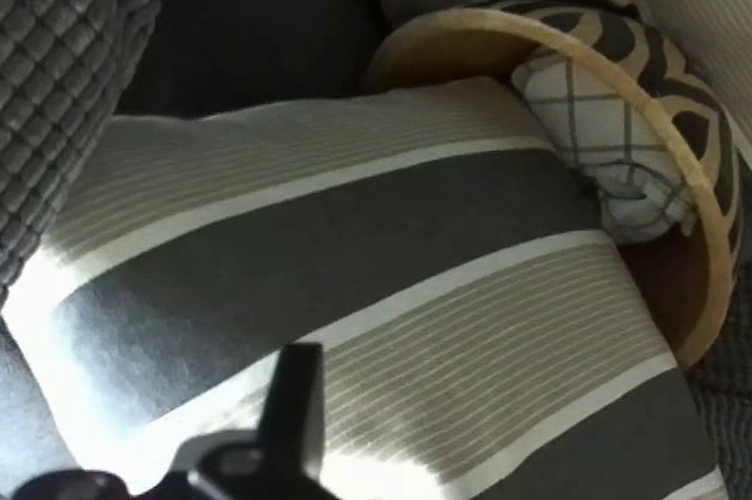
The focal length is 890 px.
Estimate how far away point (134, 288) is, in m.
0.392
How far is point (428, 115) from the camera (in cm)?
54.8
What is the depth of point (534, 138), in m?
0.601
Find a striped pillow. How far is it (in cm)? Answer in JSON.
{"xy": [370, 224], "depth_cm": 44.3}
